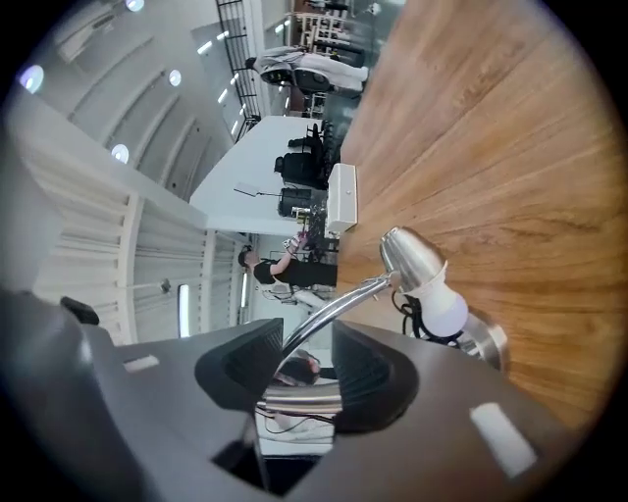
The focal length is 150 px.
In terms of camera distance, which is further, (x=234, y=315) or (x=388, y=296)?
(x=234, y=315)

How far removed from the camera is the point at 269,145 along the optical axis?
3501mm

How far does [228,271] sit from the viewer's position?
422.5cm

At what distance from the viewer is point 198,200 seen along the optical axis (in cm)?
304.2

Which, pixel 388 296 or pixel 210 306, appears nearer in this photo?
pixel 388 296

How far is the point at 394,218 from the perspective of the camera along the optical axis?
1.062 feet

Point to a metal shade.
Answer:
(413, 257)

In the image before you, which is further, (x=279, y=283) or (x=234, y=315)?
(x=234, y=315)

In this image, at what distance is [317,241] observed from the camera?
1.317 m

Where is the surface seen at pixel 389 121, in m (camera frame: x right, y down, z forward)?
(0.218, -0.363, 0.316)

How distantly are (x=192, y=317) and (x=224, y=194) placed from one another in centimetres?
281.4

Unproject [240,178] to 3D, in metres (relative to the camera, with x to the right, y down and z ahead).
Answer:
(-1.739, -1.705, 3.232)

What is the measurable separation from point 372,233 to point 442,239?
0.754 ft

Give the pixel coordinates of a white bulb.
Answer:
(443, 306)

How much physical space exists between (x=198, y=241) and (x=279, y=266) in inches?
90.86

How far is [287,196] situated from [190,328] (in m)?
3.393

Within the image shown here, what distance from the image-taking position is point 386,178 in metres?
0.358

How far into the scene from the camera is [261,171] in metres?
3.333

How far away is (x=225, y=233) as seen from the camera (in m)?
3.329
